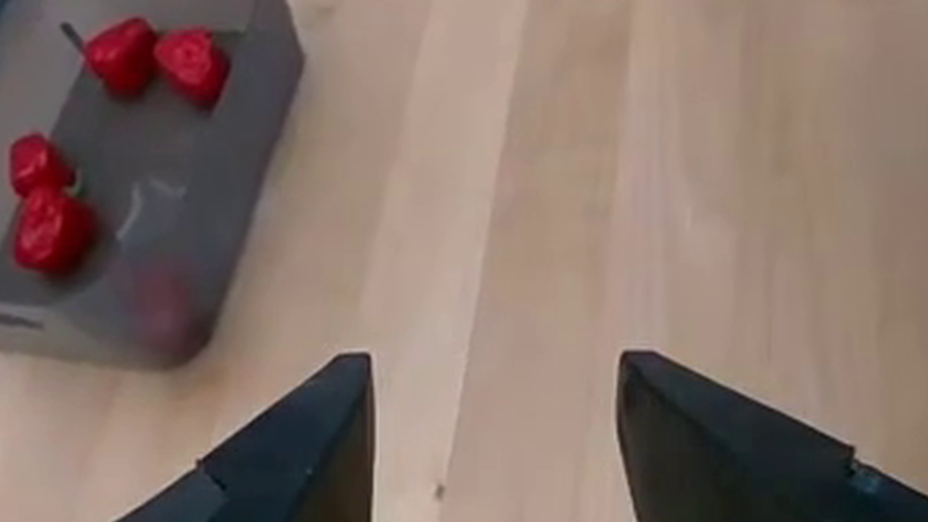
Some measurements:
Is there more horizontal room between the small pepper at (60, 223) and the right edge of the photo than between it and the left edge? yes
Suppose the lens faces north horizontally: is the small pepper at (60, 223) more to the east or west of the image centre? west
